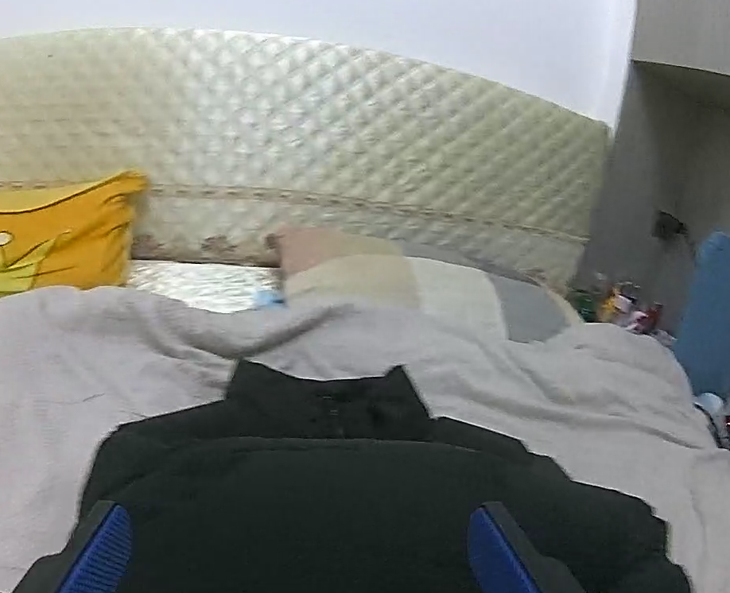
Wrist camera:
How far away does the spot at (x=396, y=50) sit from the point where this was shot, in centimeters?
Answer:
The spot at (x=396, y=50) sits 103.8 centimeters from the camera.
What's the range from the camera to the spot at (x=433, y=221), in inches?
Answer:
The distance between the lens and the spot at (x=433, y=221) is 44.2 inches.
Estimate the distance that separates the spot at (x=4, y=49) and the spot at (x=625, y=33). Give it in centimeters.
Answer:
Straight-line distance, the spot at (x=4, y=49) to the spot at (x=625, y=33): 154.2 centimeters.
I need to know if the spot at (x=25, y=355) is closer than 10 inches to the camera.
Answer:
no
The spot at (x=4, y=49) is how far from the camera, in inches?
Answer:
From the lens, the spot at (x=4, y=49) is about 29.0 inches away.
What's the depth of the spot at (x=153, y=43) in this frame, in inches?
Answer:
Looking through the camera, the spot at (x=153, y=43) is about 33.1 inches away.
